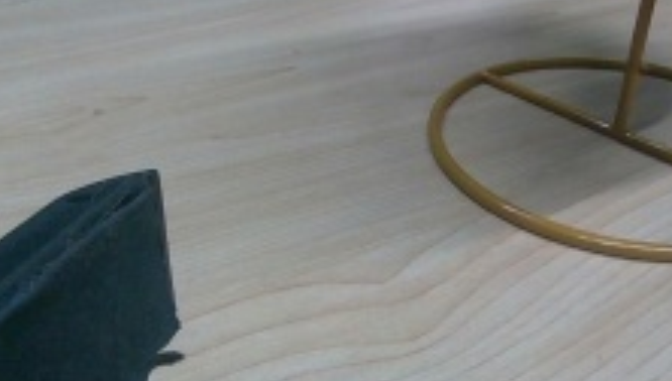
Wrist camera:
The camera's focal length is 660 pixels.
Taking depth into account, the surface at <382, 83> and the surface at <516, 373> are 0.181 m apart.
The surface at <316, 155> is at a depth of 0.264 m.
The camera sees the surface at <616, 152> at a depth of 0.255 m.
